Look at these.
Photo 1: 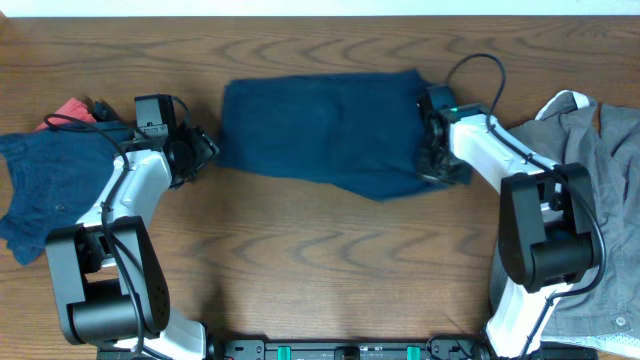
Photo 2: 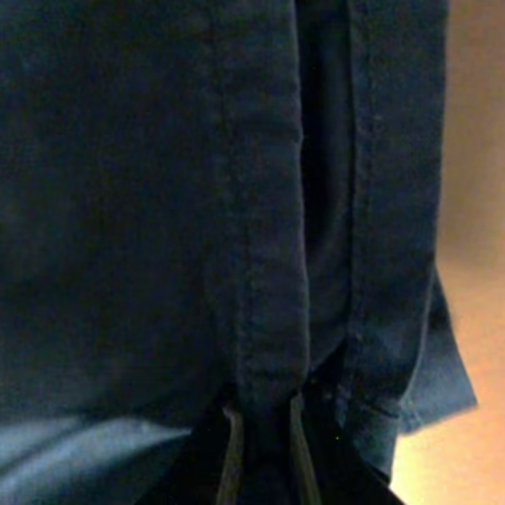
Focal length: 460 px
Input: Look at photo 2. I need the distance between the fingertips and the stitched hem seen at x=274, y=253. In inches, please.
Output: The stitched hem seen at x=274, y=253 is 1.4 inches away.
